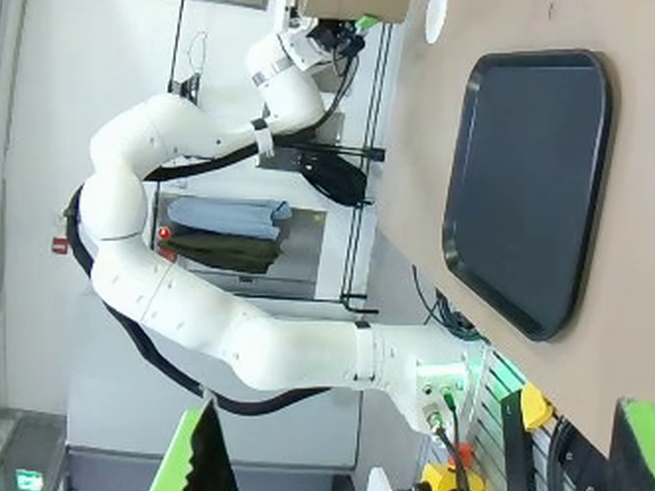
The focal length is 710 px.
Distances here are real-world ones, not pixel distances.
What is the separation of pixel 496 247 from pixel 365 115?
3.505 metres

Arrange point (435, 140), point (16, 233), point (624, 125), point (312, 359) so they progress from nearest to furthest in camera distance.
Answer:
point (624, 125) → point (435, 140) → point (312, 359) → point (16, 233)

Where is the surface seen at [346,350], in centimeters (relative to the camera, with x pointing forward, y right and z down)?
(110.8, 2.8, 16.2)

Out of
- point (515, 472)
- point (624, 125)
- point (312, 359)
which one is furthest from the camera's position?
point (312, 359)

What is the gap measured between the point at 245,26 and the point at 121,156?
3232mm

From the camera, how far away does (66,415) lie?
175.15 inches

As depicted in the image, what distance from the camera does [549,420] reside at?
34.98 inches

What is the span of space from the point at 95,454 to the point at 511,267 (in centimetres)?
448.1

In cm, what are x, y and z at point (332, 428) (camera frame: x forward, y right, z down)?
(466.4, 1.9, 121.1)

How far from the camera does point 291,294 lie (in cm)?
441.9

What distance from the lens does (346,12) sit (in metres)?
1.048

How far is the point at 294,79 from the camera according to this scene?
1.217 m

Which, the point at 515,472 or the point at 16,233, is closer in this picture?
the point at 515,472

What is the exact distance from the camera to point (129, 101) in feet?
13.507

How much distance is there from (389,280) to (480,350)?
9.619ft

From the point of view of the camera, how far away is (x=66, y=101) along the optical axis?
404.8 cm

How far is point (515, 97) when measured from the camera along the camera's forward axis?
735 mm

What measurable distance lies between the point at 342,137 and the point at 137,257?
3206 millimetres

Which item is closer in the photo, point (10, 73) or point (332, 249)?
point (10, 73)

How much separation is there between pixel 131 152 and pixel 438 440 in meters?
0.670

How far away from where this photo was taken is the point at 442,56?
1.005 m

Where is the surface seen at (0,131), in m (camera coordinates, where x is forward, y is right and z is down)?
(3.805, -1.877, -0.631)
